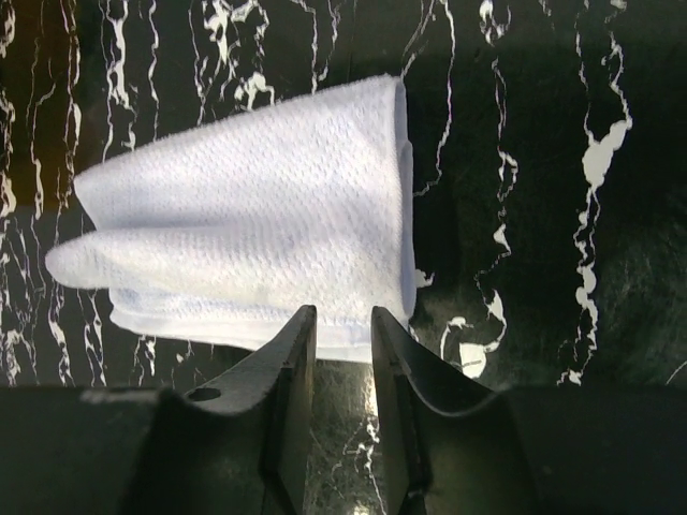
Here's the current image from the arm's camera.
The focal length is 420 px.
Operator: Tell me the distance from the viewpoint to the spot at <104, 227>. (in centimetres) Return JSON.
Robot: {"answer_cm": 29.0}
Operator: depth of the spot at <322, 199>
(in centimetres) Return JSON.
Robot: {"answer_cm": 21.0}
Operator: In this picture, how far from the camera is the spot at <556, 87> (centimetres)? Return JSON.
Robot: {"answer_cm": 18.1}
